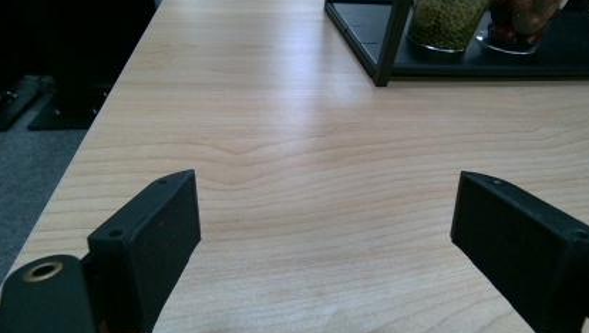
- Would you say point (446, 76) sits under 50 cm away from the camera?
- Yes.
- Would you say point (387, 81) sits under 40 cm away from the camera?
- Yes.
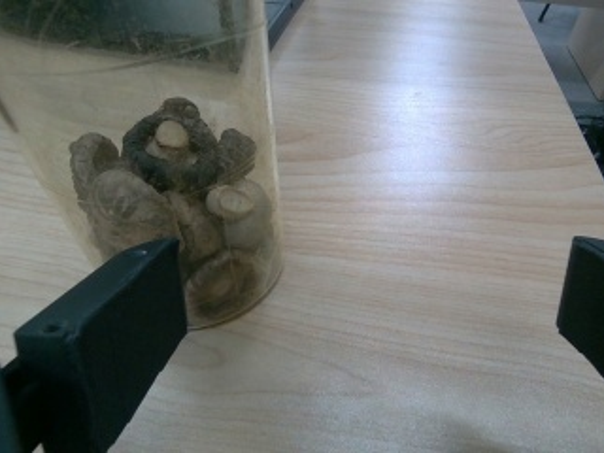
- Would you say point (27, 180) sits under 8.3 cm away from the camera?
- No.
- Would you say point (495, 193) sits under 30 cm away from the camera?
- Yes.
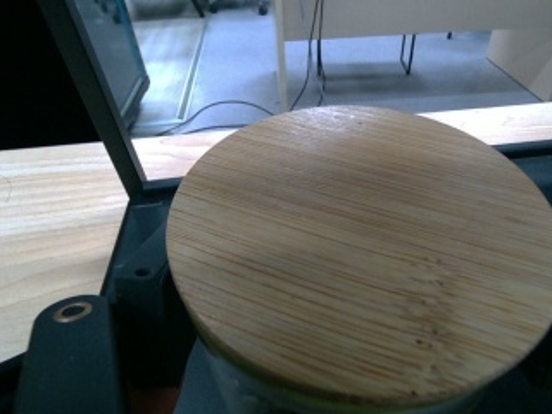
- Would you say point (413, 68) sits under 300 cm away from the camera?
- Yes.
- Would you say point (385, 71) sits under 270 cm away from the camera?
- Yes.
